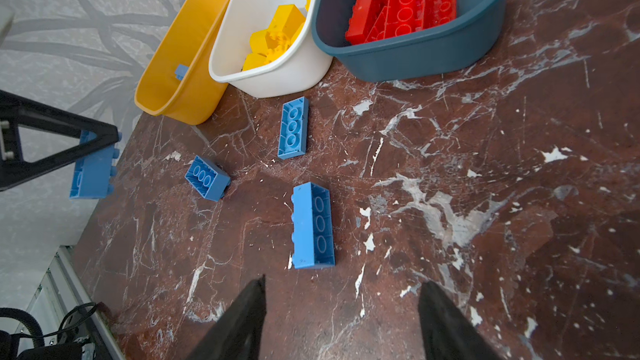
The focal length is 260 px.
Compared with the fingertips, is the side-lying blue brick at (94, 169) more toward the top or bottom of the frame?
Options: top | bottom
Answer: top
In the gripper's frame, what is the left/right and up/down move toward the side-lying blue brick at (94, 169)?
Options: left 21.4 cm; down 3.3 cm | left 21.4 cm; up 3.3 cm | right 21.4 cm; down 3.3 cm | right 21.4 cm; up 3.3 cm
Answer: left 21.4 cm; down 3.3 cm
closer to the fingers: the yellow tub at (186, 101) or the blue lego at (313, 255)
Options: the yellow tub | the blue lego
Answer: the blue lego
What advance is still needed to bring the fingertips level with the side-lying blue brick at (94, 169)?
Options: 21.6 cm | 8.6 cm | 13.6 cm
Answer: 13.6 cm
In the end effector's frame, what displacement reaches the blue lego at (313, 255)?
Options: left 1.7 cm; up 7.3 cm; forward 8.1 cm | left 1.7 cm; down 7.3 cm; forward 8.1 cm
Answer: left 1.7 cm; down 7.3 cm; forward 8.1 cm
